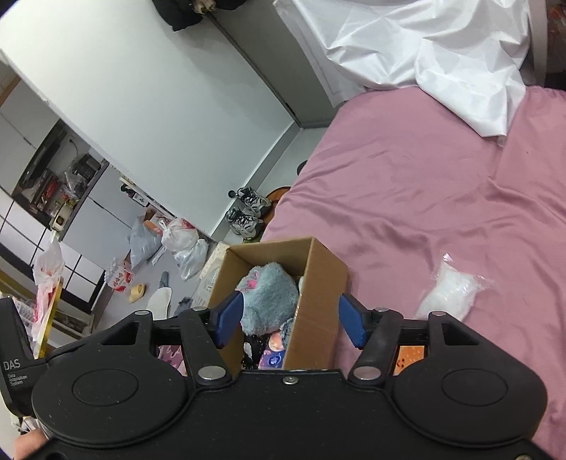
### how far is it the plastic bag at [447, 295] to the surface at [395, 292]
Approximately 7.5 centimetres.

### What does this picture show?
A gripper is held over a pink-covered surface with an open cardboard box of items and a crumpled clear plastic piece, with shoes and a kitchen area in the background.

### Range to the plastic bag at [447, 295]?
Approximately 21.6 centimetres.

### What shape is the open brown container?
It is a rectangular box with an open top.

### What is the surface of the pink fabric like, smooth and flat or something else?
Wrinkled, with soft folds

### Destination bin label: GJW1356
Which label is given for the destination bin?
GJW1356

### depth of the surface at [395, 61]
Approximately 48.2 centimetres.

